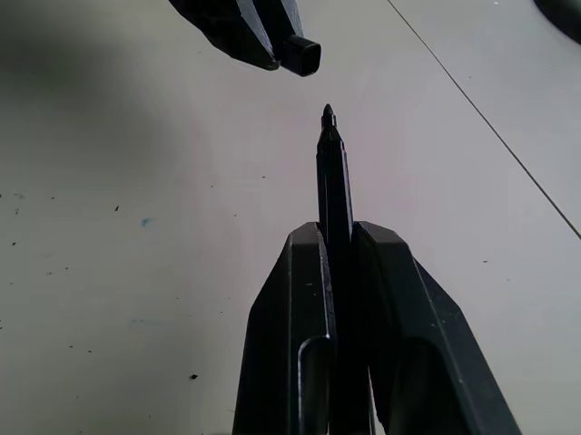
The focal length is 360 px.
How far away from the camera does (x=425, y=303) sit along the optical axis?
61 mm

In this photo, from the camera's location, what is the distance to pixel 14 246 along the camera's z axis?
0.124 m

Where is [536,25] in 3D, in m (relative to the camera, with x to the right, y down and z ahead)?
(0.217, -0.166, 0.307)

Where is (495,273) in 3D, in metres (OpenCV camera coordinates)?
(0.095, 0.026, 0.161)

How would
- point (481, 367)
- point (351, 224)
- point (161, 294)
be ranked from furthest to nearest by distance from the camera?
1. point (161, 294)
2. point (351, 224)
3. point (481, 367)

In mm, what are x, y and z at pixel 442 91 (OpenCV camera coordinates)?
(101, -82, 230)

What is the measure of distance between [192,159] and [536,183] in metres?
0.190

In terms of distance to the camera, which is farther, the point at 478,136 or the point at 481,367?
the point at 478,136

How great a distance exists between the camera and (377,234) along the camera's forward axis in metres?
0.079

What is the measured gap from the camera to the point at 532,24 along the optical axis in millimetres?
308

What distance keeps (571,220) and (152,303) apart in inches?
8.39

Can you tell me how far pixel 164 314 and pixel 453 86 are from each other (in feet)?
0.739

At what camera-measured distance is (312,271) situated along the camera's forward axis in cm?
6.9

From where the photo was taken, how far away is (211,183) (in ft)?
0.503

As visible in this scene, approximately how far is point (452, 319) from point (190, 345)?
0.083 meters

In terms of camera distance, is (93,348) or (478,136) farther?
(478,136)

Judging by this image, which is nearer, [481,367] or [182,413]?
[481,367]

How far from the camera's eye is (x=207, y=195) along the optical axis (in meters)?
0.150

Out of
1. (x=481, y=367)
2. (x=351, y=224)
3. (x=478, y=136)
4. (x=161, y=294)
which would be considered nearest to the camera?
(x=481, y=367)

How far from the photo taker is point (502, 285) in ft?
0.519

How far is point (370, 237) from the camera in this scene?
0.077 meters

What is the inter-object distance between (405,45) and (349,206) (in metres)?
0.210
